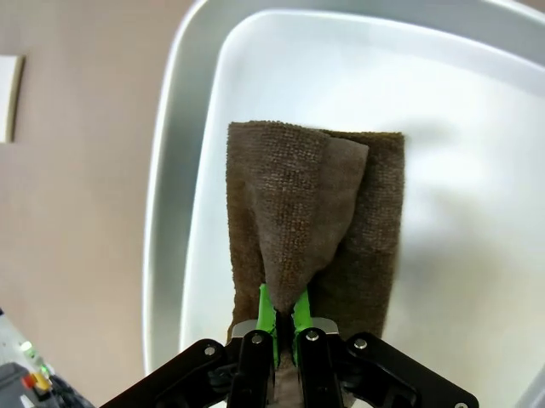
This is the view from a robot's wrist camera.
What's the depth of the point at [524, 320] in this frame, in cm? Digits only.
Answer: 12.5
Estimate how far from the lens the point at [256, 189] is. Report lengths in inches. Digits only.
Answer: 4.6
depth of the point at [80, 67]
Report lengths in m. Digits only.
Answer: 0.215
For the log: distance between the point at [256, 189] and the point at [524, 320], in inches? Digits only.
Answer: 6.4
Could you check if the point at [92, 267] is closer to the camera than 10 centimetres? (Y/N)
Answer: N
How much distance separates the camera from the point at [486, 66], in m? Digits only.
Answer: 0.116
